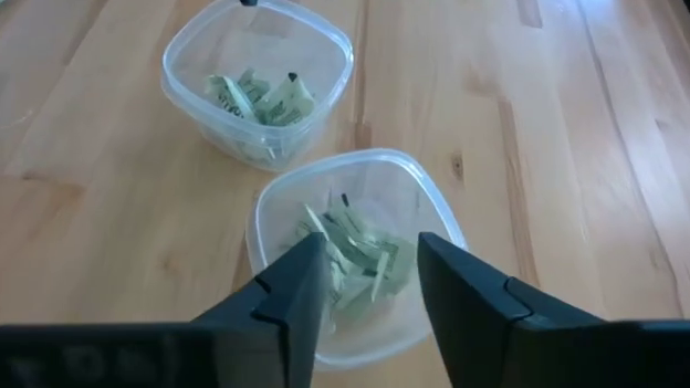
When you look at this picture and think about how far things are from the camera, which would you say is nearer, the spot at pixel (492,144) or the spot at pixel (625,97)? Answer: The spot at pixel (492,144).
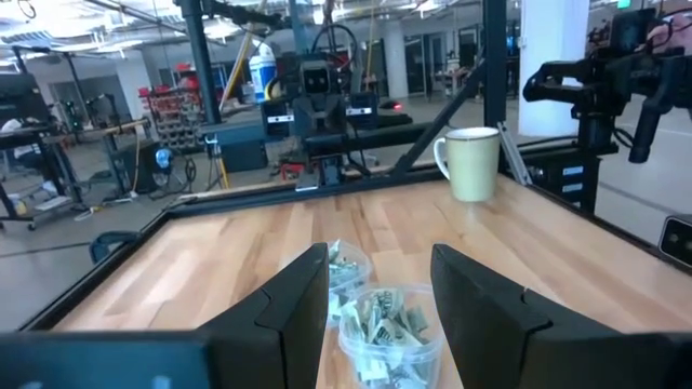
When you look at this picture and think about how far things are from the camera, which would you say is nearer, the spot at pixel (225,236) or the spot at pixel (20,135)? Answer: The spot at pixel (225,236).
